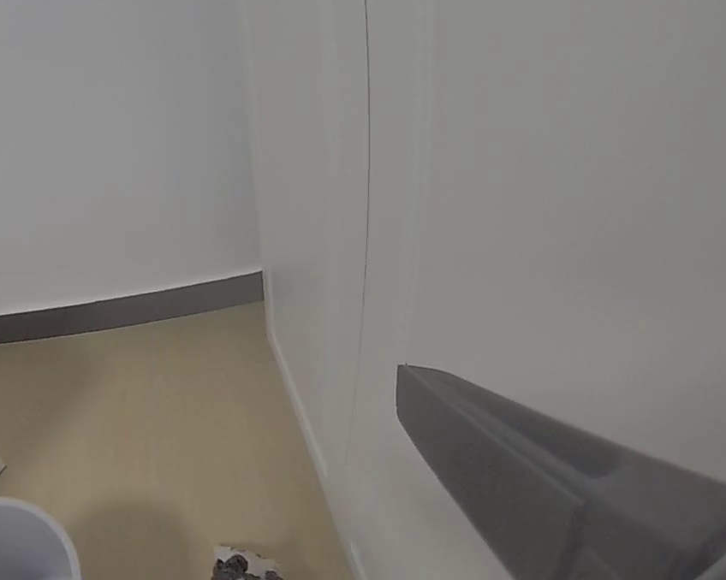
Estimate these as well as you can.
- Say the depth of the point at [169, 287].
A) 199.8 cm
B) 97.6 cm
C) 47.7 cm
- B
- Camera-to-point at [505, 353] range?
A) 13.2 cm
B) 4.5 cm
C) 7.7 cm
D) 22.7 cm
- D
- What's the distance from my viewpoint to the point at [87, 76]?
A) 127.1 cm
B) 62.0 cm
- B
- What depth would a depth sensor at the camera report for the point at [255, 53]?
A) 33.0 cm
B) 69.6 cm
C) 47.9 cm
D) 22.7 cm
- C
